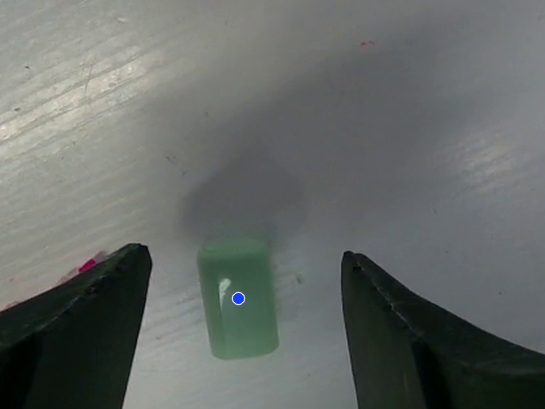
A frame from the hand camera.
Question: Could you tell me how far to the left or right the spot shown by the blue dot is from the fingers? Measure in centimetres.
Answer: left 0.2

